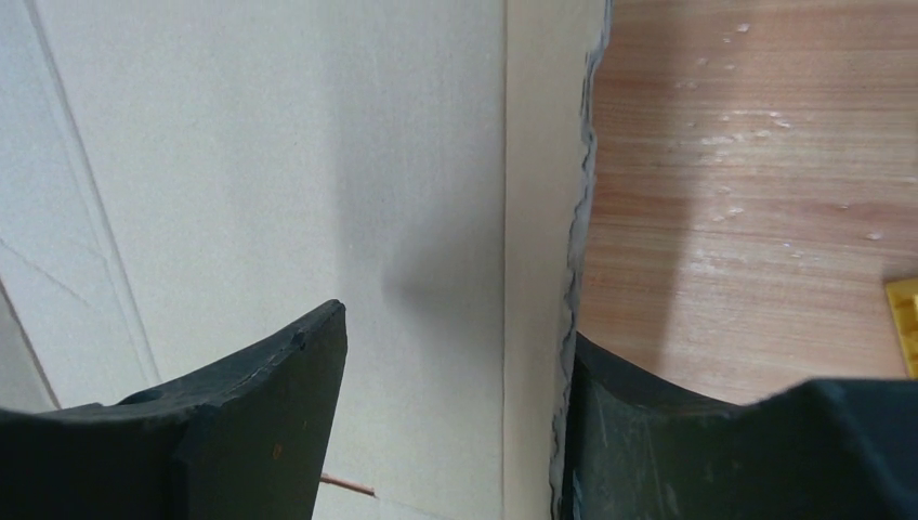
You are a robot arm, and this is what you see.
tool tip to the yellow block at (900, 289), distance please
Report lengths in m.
0.134 metres, roughly.
